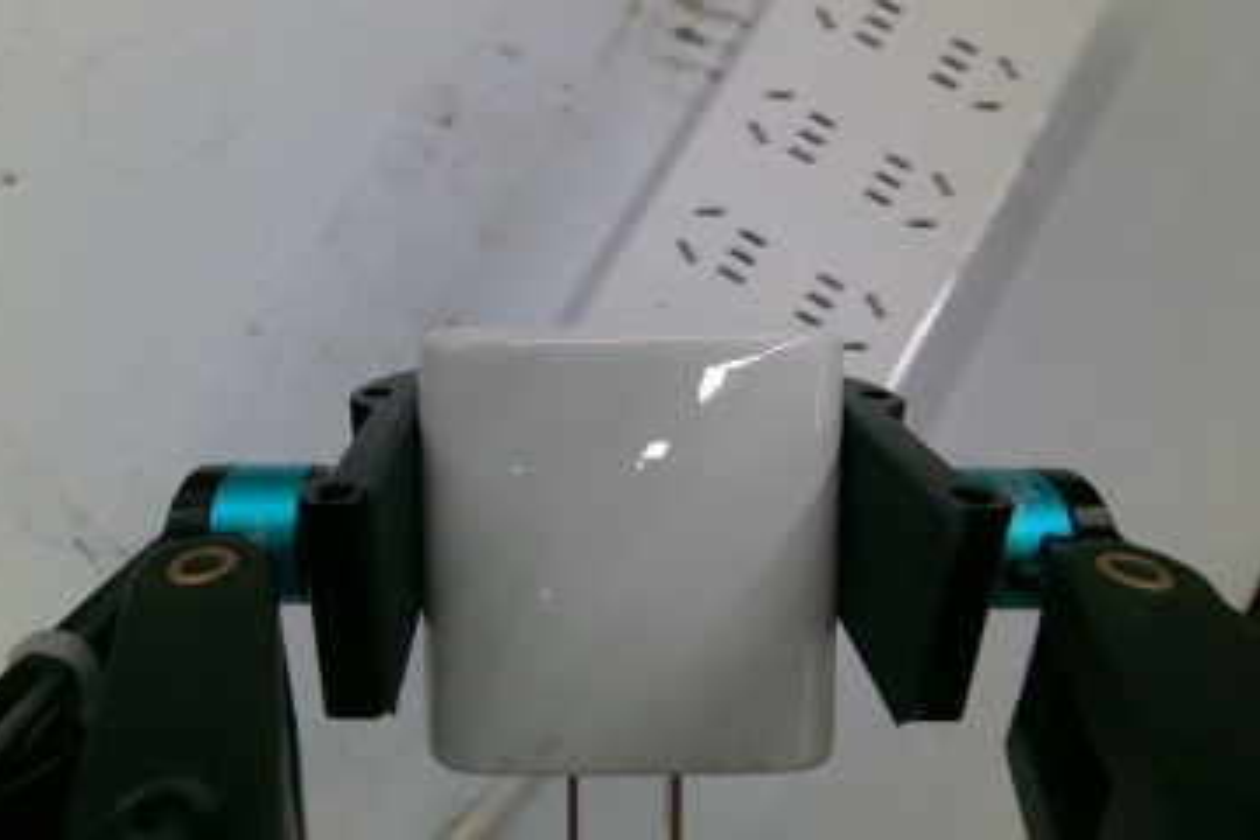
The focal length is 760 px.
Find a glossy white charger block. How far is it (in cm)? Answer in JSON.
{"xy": [635, 446], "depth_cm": 7.3}
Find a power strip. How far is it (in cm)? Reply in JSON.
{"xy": [810, 218], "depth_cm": 21.8}
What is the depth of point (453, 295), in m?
0.247
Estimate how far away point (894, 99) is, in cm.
22.2
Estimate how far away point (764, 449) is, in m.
0.074
